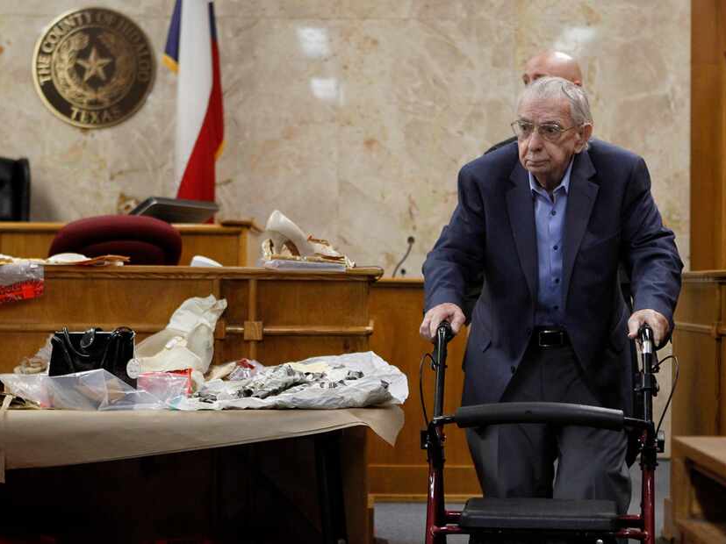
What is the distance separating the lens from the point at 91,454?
2.54 meters

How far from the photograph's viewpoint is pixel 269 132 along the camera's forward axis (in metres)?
6.56

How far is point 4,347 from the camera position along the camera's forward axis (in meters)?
3.33

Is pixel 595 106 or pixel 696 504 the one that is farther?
pixel 595 106

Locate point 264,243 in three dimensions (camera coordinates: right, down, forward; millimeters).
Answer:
(-327, -95, 3469)

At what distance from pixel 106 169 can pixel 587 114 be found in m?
4.77

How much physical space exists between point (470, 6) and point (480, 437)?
4.59 m

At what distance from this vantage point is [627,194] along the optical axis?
2.42 m

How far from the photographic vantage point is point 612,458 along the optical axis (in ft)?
7.34

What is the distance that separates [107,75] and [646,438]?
5348 millimetres

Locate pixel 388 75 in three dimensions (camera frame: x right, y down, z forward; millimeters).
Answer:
(159, -1228, 6535)

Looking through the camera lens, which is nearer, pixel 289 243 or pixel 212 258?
pixel 289 243

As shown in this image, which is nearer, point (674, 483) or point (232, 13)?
point (674, 483)

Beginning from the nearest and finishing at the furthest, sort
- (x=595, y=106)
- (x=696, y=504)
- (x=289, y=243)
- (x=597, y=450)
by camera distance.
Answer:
(x=597, y=450) < (x=696, y=504) < (x=289, y=243) < (x=595, y=106)

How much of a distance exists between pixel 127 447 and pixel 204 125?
3.88m

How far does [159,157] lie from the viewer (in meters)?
6.59

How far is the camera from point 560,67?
11.3 ft

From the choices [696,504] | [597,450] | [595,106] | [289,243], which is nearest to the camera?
[597,450]

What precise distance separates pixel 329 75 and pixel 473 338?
171 inches

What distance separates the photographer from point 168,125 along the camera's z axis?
659 centimetres

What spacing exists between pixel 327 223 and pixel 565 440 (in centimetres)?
433

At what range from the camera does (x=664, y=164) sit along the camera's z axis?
20.6ft

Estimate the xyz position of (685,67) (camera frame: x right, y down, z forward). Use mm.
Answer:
(1950, -1241, 6321)
